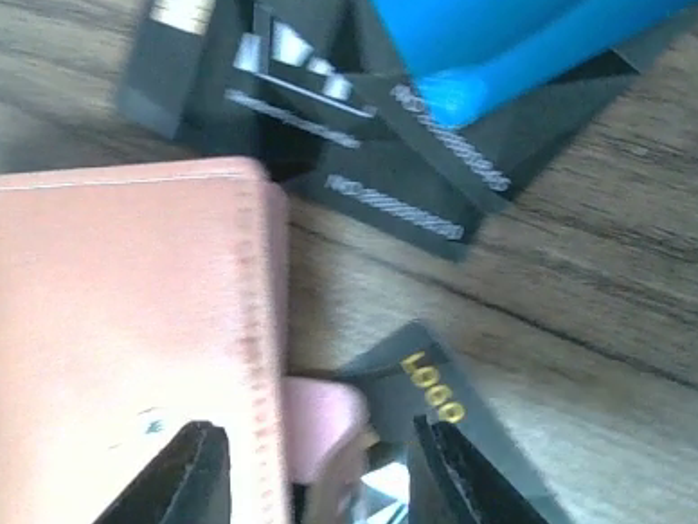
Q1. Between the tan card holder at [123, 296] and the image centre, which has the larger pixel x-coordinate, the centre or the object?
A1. the centre

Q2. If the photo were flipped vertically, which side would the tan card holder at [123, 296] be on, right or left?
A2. left

